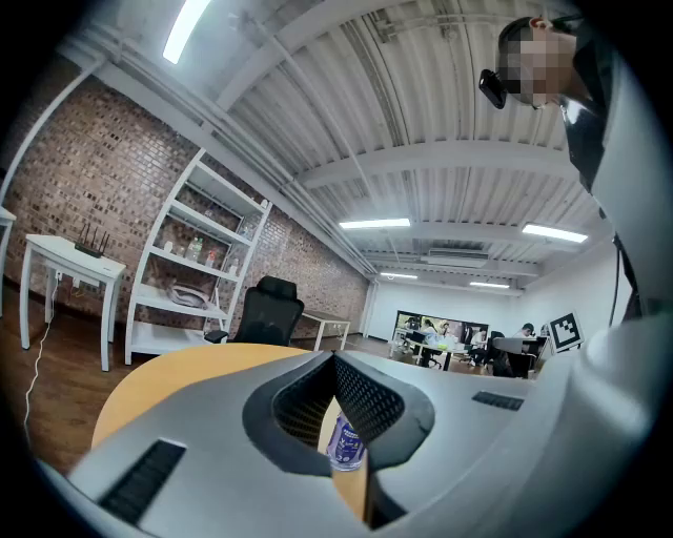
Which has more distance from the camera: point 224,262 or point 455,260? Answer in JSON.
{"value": "point 455,260"}

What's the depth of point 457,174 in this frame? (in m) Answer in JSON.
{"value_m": 1.6}

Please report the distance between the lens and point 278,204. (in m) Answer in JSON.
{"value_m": 2.4}

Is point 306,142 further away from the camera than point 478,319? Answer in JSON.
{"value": false}

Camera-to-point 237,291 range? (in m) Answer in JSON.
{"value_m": 1.5}

